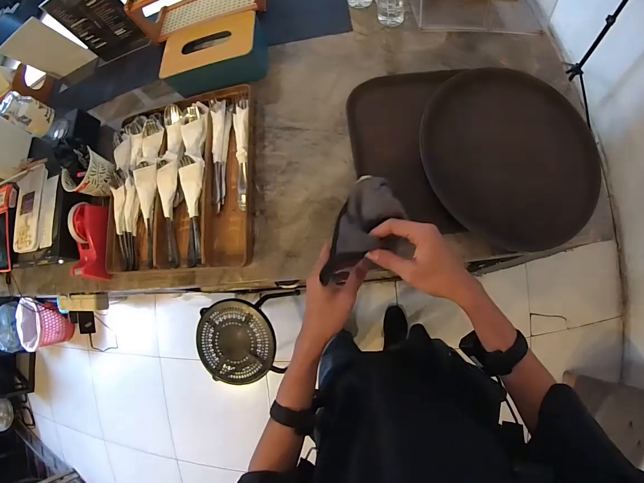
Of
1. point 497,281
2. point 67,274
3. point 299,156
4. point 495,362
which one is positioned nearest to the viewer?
point 495,362

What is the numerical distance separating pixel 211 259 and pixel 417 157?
1.323 feet

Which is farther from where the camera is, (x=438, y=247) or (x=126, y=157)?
(x=126, y=157)

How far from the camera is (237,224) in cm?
60.4

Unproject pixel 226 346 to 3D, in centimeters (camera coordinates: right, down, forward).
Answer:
(-33.0, 36.0, 111.3)

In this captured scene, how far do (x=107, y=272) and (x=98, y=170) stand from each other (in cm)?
21.8

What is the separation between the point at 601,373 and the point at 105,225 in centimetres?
221.3

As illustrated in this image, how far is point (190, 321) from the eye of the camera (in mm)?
1653

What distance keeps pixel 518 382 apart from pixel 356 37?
67.9 centimetres

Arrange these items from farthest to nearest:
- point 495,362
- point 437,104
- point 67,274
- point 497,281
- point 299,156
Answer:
1. point 497,281
2. point 67,274
3. point 299,156
4. point 437,104
5. point 495,362

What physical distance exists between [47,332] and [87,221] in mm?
1716

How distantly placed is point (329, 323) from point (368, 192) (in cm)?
17.4

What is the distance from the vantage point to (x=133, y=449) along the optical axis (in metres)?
1.713

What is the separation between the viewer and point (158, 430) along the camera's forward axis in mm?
1652

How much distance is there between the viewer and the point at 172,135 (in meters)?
0.627

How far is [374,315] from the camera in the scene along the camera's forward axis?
4.784ft

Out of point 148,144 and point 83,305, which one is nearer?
point 148,144

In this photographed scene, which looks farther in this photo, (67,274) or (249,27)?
(67,274)

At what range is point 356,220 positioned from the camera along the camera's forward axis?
1.443 feet

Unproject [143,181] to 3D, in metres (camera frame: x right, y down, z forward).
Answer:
(-0.347, -0.116, 0.594)

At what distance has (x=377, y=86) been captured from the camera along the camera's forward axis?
573 mm

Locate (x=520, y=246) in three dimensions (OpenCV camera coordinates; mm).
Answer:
(337, 7, 514)

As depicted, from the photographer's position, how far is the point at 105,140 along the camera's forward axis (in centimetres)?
75.0
